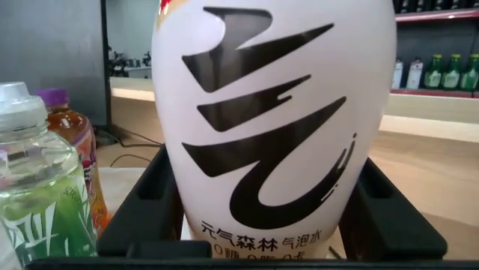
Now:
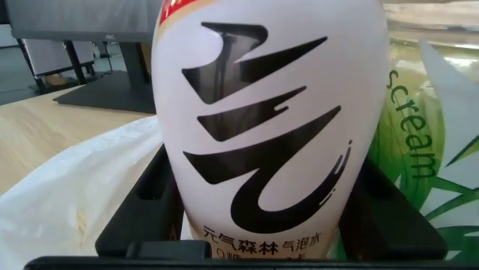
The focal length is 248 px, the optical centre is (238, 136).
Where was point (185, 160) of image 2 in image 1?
on the gripper
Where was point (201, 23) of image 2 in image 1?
moved
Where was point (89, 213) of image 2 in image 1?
out of view
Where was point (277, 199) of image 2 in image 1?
moved
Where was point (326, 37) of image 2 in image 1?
moved
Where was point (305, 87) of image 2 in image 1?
moved
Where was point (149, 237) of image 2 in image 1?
on the gripper
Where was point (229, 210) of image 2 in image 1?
moved
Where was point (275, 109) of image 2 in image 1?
moved
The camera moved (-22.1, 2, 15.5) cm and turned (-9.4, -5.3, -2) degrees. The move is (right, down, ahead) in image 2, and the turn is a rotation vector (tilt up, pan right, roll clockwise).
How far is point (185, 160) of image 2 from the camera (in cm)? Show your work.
Match in image 1: it moves with the camera, so can't triangulate
Estimated depth ≈ 6.9 cm
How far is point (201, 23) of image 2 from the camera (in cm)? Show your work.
Match in image 1: it moved, so can't triangulate
Estimated depth ≈ 5.3 cm
